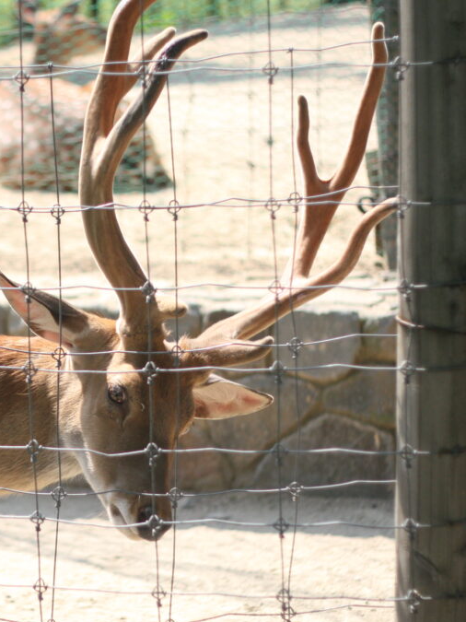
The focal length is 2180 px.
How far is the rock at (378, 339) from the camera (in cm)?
1053.1
